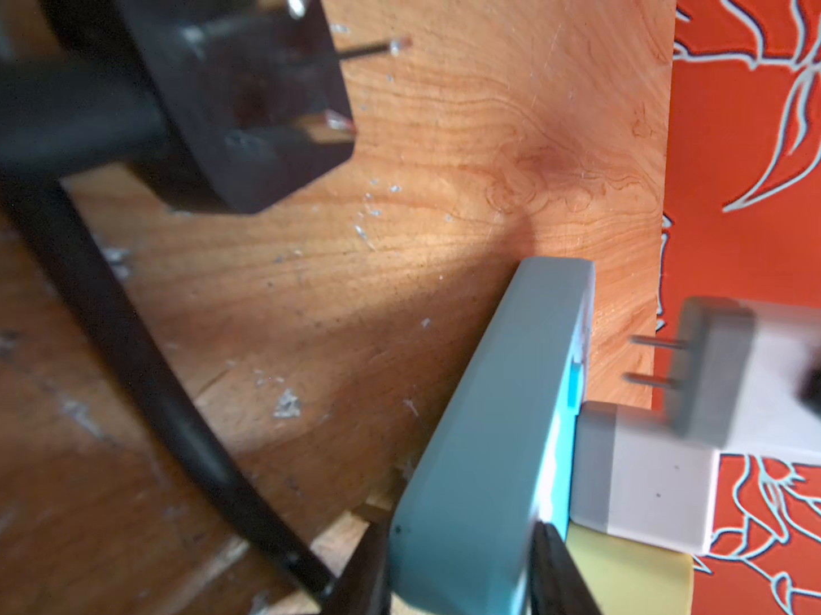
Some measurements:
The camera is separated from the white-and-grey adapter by 141 mm.
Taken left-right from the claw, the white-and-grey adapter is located 70 mm right.
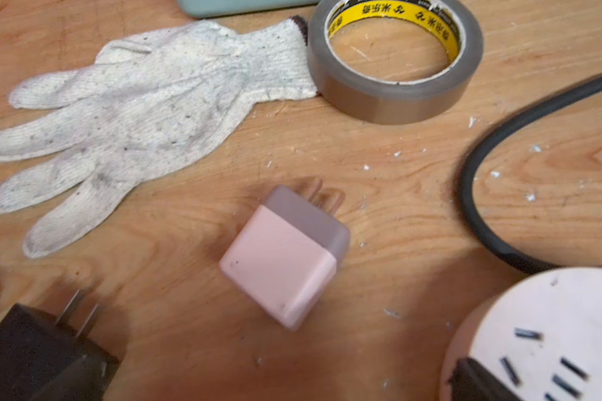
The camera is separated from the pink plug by 145 mm.
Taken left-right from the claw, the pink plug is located 6 mm right.
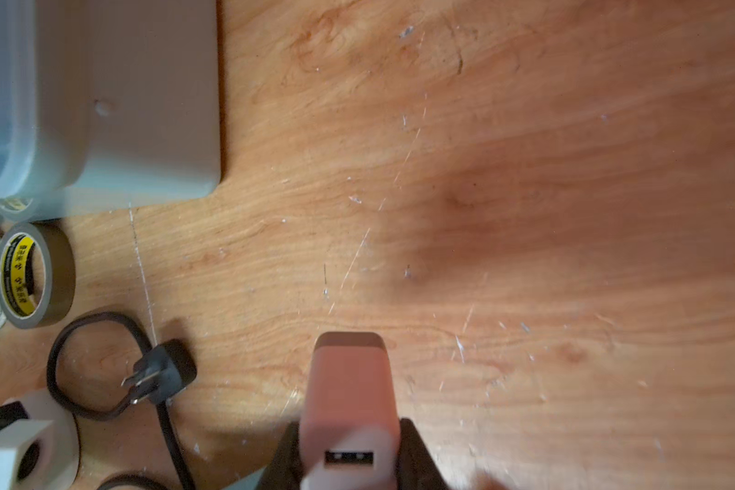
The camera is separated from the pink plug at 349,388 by 80 mm.
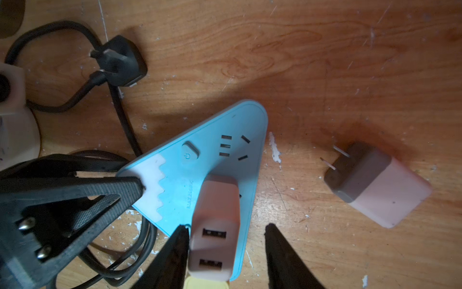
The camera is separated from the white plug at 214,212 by 87 mm.
